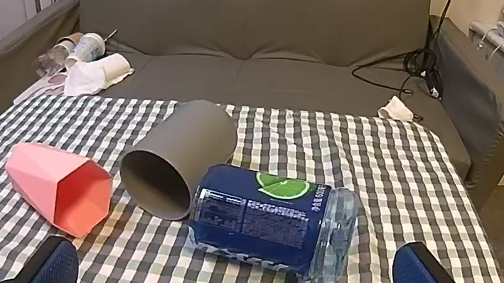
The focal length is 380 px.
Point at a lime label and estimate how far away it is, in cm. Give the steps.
Pixel: (276, 186)
Opposite edges: (257, 182), (307, 193)
Size in the image = √((307 − 257)² + (193 − 182)²) = 51 px
Physical size ≈ 3.5 cm
Depth = focal length × physical size / size in the image = 380 × 3.5 / 51 = 26.1 cm
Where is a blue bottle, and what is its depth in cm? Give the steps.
Pixel: (276, 222)
Opposite edges: (193, 203), (350, 241)
Size in the image = √((350 − 193)² + (241 − 203)²) = 162 px
Physical size ≈ 10.8 cm
Depth = focal length × physical size / size in the image = 380 × 10.8 / 162 = 25.3 cm
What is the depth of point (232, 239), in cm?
24.9
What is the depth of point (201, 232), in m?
0.254
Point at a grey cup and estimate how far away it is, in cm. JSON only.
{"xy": [181, 147], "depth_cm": 29.9}
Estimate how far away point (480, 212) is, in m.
1.003
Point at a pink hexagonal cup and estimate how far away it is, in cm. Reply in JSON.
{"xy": [47, 169], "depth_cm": 27.7}
